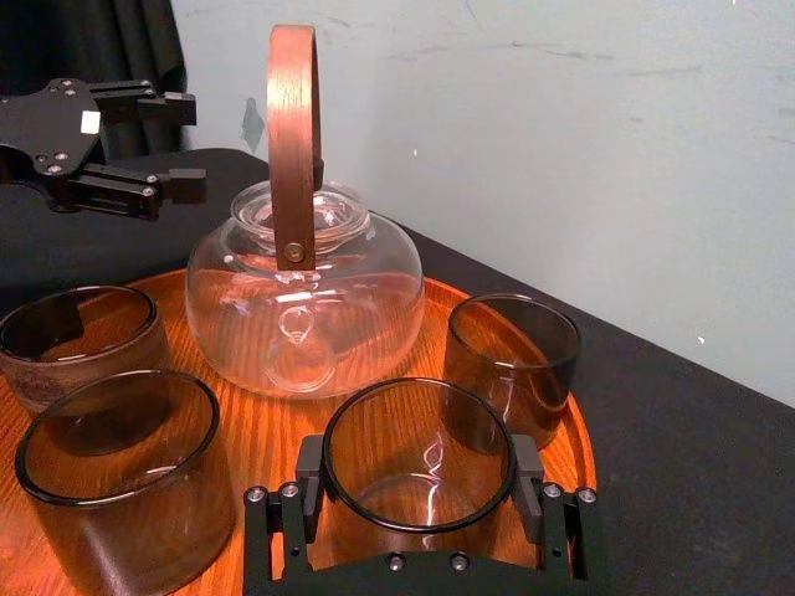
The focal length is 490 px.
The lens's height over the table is 19.3 centimetres.
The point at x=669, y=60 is 17.6 centimetres above the table.
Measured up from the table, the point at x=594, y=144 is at 11.9 centimetres.
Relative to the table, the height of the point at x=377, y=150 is 6.5 centimetres.
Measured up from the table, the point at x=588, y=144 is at 11.8 centimetres.
